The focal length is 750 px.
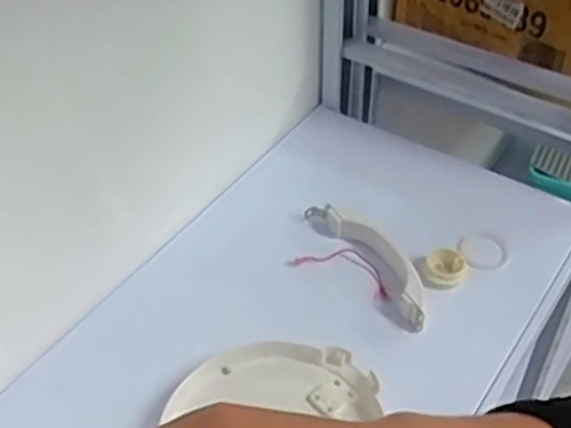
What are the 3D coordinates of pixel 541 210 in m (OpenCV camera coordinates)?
(0.317, -0.005, 0.937)

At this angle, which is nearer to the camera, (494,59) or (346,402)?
(346,402)

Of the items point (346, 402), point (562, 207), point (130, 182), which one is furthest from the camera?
point (562, 207)

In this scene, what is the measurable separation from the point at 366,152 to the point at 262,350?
0.380 m

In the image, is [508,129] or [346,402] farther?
[508,129]

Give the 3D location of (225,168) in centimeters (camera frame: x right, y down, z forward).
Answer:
(-7.4, -5.6, 91.5)

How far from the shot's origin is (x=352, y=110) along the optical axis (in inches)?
42.80

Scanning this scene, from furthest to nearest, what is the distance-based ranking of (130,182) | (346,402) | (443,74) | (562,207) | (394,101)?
(394,101) > (443,74) > (562,207) > (130,182) > (346,402)

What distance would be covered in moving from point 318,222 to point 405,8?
0.469 meters

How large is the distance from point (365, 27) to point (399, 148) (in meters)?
0.180

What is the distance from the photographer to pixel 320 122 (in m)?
1.016

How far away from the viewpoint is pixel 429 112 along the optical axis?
1138mm

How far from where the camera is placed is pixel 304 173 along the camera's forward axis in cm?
98.7

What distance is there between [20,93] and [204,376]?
35.2cm

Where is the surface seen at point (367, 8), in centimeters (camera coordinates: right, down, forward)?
(11.3, -28.6, 104.3)

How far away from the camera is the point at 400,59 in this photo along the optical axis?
1040mm

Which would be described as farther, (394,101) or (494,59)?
(394,101)

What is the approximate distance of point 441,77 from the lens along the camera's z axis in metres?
1.029

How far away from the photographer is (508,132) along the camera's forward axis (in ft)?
3.492

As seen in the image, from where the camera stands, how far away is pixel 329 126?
1.021 m

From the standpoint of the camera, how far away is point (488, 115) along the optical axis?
1.056 meters

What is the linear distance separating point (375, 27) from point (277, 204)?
1.026 ft

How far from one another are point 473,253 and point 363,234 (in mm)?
129
